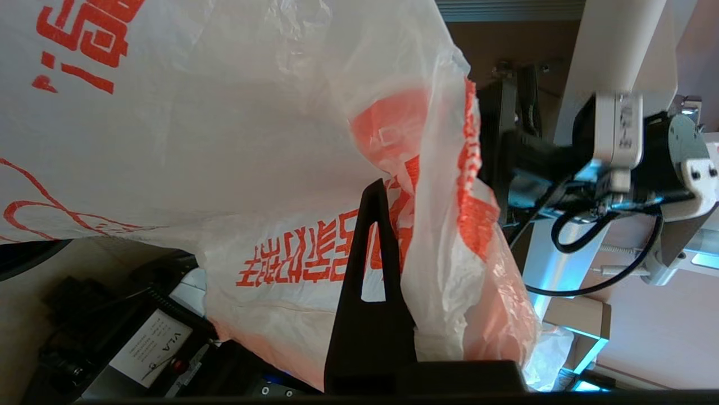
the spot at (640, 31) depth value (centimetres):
39.0
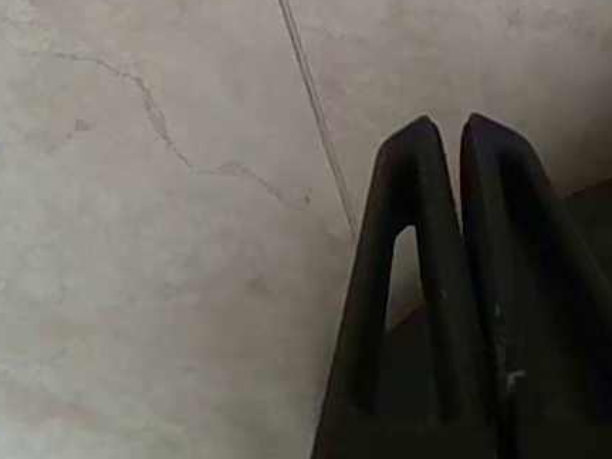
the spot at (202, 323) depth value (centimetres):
47.9
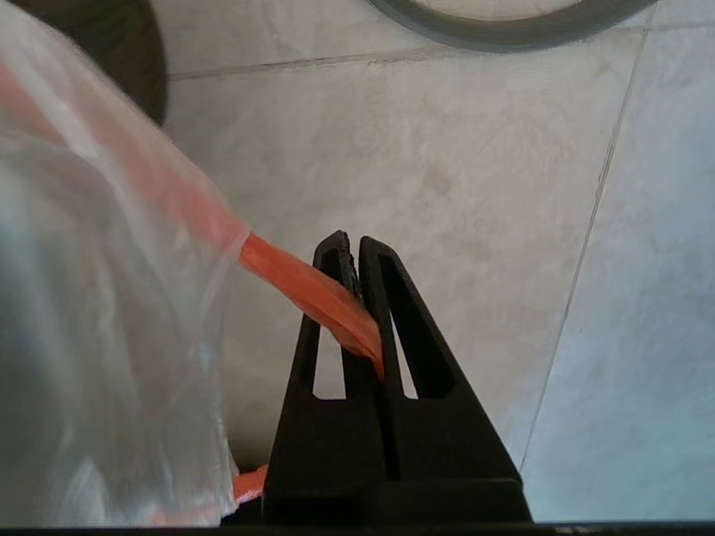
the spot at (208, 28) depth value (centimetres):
26.1
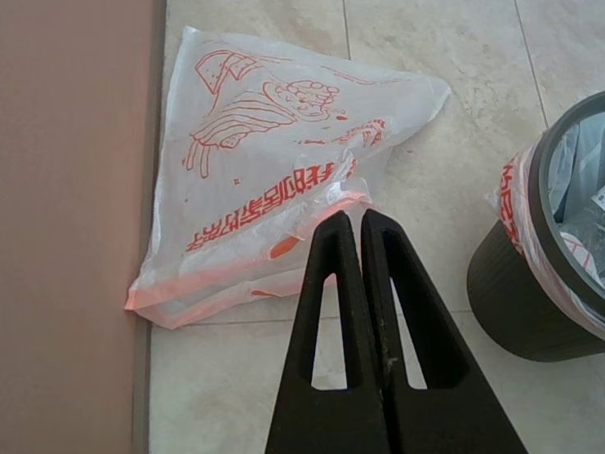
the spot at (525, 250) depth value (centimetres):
47.3
